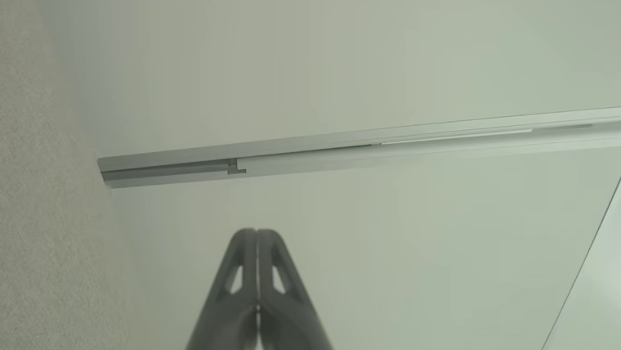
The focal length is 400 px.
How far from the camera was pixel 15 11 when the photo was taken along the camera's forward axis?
0.885ft

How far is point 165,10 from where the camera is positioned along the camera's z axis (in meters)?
0.582

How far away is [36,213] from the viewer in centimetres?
25.1

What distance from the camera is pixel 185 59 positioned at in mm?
622

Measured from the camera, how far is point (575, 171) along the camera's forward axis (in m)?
0.822

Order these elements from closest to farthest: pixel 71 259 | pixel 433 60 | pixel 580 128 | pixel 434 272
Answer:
1. pixel 71 259
2. pixel 433 60
3. pixel 580 128
4. pixel 434 272

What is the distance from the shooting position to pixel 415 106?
722 millimetres

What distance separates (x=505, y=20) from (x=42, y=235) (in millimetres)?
690

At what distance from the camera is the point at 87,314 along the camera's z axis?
299mm

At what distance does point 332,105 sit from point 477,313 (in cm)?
65.6

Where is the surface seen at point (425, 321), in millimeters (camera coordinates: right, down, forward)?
(283, 362, 992)

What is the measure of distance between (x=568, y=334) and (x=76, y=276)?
1202 millimetres

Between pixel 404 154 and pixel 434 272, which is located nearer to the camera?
pixel 404 154

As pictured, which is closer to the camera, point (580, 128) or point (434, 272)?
point (580, 128)

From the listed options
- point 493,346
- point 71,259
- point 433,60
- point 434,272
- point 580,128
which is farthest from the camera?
point 493,346

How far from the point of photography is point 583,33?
27.26 inches

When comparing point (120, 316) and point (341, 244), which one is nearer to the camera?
point (120, 316)

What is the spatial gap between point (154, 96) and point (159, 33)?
0.329 ft

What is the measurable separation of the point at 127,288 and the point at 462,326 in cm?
87.5

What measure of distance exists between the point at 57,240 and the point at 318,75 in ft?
1.599

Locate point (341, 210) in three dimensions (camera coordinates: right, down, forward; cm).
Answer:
(6.3, 7.3, 80.9)

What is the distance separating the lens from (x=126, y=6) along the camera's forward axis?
0.570m

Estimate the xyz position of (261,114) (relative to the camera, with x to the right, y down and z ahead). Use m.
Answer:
(-0.082, -0.100, 0.689)
